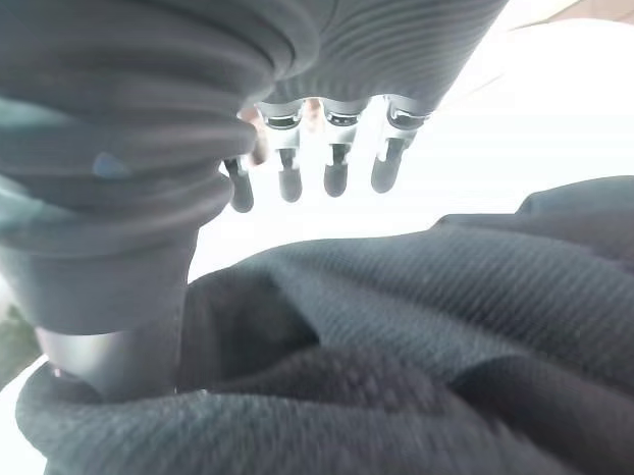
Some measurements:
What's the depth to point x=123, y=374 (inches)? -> 2.8 inches
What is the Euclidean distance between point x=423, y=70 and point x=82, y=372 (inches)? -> 4.3 inches
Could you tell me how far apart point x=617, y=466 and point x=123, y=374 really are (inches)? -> 3.7 inches
